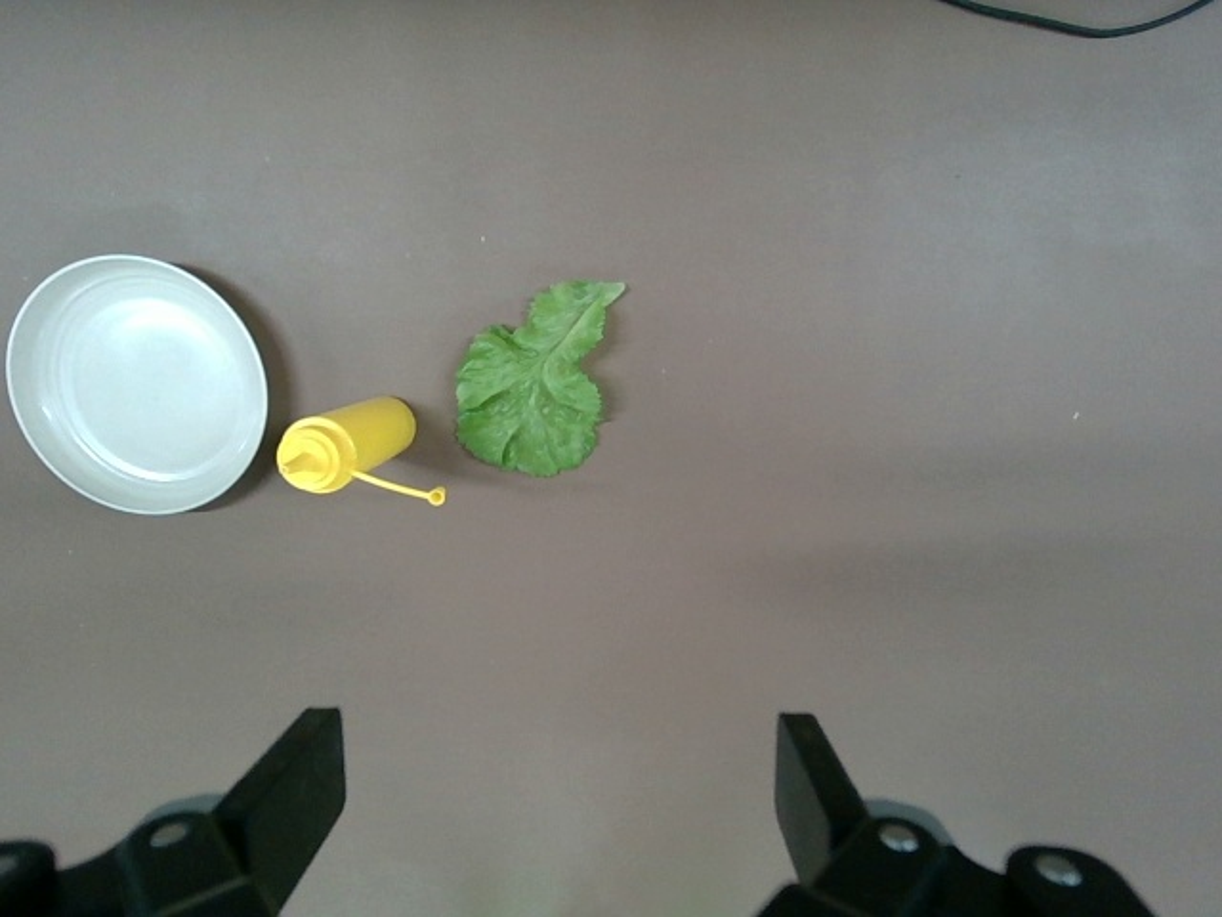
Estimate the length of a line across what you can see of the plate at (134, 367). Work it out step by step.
Real span ~ 19.8 cm
Edges: (136, 256), (136, 512)
Span in the image = 512 - 256 = 256 px
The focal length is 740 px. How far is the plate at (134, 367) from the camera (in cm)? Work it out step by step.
Distance = focal length * real span / span in the image = 740 * 19.8 / 256 = 57.2 cm
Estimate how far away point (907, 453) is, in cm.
58.6
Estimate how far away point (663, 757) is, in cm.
64.2
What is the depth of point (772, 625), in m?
0.616
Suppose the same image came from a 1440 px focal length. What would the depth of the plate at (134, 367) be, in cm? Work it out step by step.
Distance = focal length * real span / span in the image = 1440 * 19.8 / 256 = 111.4 cm
